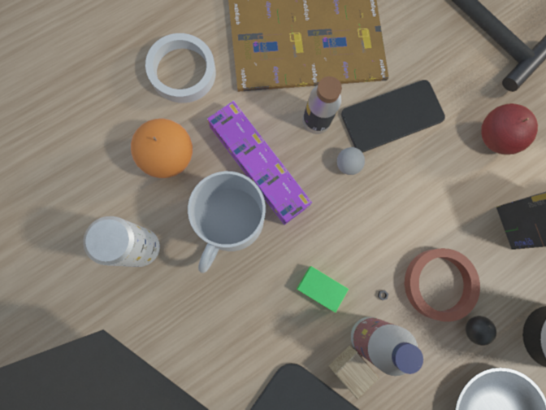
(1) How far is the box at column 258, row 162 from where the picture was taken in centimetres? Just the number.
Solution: 58.2
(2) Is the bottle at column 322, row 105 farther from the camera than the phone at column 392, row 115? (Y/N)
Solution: N.
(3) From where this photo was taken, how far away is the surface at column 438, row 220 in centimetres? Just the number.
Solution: 61.7
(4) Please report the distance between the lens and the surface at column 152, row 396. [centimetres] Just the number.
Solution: 39.0
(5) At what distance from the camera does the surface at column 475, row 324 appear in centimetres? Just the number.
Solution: 56.4
